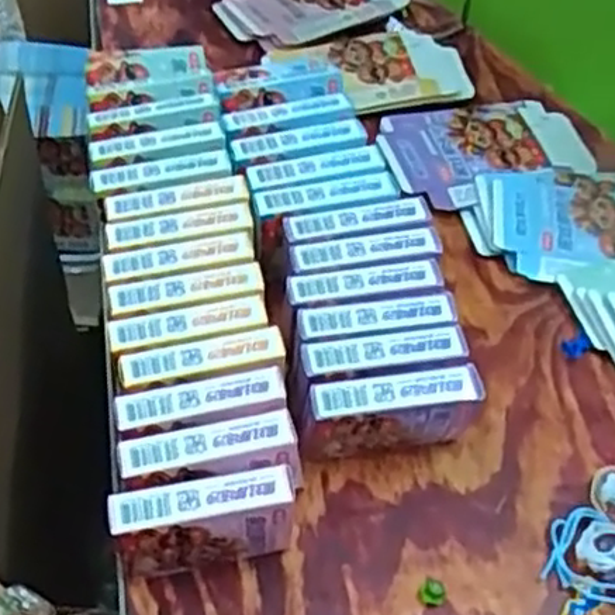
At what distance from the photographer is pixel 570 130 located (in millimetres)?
733

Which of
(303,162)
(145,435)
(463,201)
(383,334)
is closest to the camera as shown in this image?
(145,435)

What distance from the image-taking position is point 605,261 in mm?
636

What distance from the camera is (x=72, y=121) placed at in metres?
1.002

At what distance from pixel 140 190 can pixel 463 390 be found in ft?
0.819

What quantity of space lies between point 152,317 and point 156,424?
70mm

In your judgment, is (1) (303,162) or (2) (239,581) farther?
(1) (303,162)

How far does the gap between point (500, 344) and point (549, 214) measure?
0.113 m

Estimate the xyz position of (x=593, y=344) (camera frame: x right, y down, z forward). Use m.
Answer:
(0.186, 0.024, 0.597)

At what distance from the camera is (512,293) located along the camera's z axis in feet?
2.059

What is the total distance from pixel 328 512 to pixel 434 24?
1.614ft

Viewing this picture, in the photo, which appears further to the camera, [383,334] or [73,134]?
[73,134]

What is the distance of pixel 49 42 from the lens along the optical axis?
1108 mm

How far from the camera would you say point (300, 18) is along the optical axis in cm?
80.9

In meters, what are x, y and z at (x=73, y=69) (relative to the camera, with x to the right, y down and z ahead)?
(-0.284, -0.289, 1.066)

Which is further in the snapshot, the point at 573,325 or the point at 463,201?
the point at 463,201

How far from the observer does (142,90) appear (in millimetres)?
654

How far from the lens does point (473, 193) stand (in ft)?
2.207

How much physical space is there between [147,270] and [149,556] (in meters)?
0.171

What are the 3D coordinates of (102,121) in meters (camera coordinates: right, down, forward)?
(-0.146, -0.132, 0.624)

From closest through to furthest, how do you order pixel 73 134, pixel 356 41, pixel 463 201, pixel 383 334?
pixel 383 334
pixel 463 201
pixel 356 41
pixel 73 134

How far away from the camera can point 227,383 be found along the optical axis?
1.613ft

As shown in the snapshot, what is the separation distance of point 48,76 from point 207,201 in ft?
1.967
